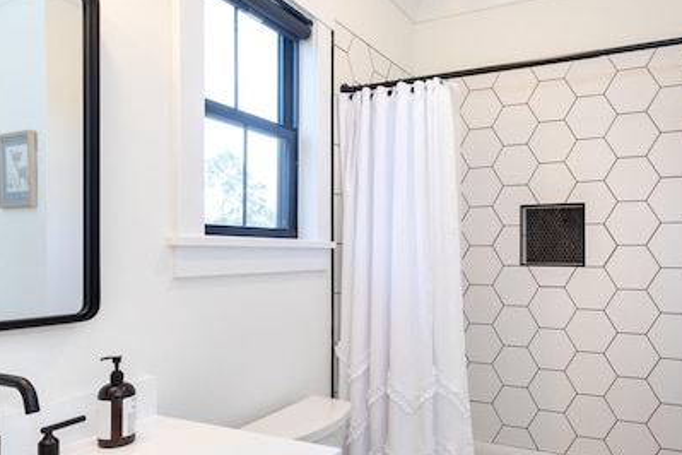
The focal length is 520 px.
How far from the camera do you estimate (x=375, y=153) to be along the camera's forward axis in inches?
75.3

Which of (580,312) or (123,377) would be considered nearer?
(123,377)

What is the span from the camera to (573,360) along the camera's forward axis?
2.23 metres

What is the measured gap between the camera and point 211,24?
1.70 meters

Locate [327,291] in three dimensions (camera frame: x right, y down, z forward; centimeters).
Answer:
(-4, 25, 199)

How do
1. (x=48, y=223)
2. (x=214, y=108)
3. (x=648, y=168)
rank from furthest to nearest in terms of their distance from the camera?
(x=648, y=168), (x=214, y=108), (x=48, y=223)

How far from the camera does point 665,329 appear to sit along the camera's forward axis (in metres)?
2.05

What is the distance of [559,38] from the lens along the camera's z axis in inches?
95.2

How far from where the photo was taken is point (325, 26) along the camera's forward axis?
79.8 inches

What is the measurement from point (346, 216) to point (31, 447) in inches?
47.1

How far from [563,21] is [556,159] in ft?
2.15

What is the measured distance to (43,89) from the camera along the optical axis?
115 centimetres

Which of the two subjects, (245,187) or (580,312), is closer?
(245,187)

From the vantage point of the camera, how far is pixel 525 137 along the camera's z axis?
243 centimetres

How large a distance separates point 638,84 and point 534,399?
150 cm

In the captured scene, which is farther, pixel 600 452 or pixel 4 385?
pixel 600 452

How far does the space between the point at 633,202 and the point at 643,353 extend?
667 mm

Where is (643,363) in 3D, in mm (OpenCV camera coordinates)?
(1334, 596, 2085)

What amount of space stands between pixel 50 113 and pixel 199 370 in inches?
28.1

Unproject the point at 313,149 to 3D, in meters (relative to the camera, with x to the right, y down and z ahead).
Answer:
(-0.09, -0.27, 1.93)

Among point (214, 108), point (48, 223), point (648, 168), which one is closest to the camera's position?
point (48, 223)

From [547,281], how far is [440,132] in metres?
1.00

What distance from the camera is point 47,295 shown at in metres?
1.12
